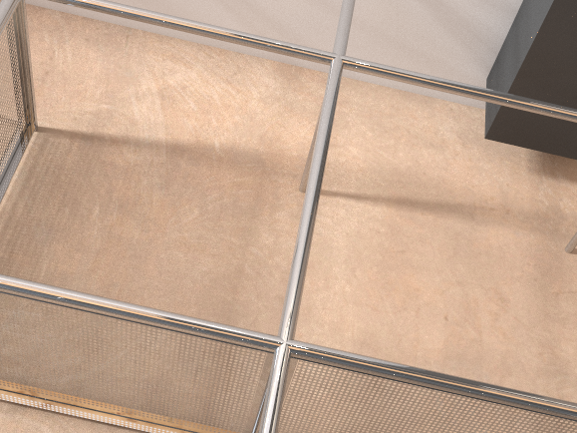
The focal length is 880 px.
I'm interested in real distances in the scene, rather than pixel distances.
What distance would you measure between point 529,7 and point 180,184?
771 millimetres

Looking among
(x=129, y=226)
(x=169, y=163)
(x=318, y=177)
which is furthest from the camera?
(x=169, y=163)

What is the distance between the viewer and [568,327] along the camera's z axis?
67.6 inches

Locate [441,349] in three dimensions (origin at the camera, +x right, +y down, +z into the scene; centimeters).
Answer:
(28, 25, 164)

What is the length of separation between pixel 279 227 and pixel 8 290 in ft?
2.26

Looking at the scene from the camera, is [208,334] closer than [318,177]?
Yes

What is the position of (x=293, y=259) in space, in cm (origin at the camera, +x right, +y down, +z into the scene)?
(1, 6, 126)

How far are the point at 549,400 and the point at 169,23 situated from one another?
33.9 inches

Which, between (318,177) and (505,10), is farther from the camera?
(505,10)

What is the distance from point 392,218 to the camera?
1.81 meters

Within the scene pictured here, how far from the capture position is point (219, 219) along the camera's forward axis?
1739 mm

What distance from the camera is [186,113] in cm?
189

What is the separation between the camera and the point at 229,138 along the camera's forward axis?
187cm

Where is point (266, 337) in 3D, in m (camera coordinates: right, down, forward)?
(-0.03, 0.16, 1.17)

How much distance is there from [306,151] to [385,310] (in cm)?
41

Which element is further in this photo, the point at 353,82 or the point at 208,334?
the point at 353,82

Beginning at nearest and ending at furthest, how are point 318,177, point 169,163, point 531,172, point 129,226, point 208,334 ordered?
point 208,334
point 318,177
point 129,226
point 169,163
point 531,172

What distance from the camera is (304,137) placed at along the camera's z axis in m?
1.91

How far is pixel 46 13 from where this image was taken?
2008 mm

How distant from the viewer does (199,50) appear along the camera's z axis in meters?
2.01

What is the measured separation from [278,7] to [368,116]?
0.31 m

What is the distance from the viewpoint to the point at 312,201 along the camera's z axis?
1.32 meters

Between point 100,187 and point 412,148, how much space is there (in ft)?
2.22
